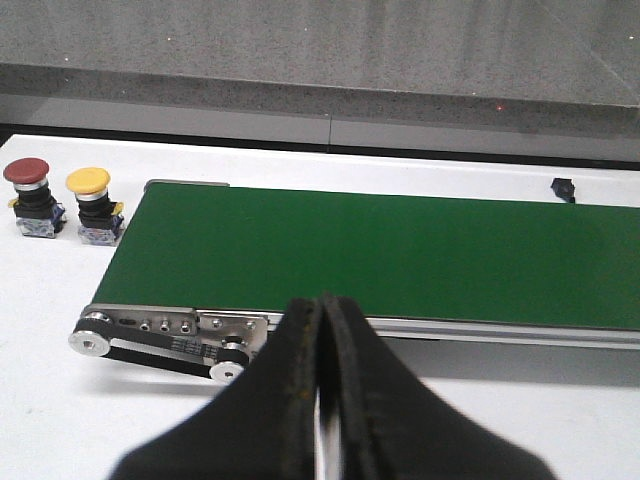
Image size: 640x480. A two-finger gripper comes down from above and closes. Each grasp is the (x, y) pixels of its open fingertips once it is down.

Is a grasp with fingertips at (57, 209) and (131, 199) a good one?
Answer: Yes

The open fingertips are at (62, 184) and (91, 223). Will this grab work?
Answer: No

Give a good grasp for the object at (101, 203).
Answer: [[61, 211], [127, 195]]

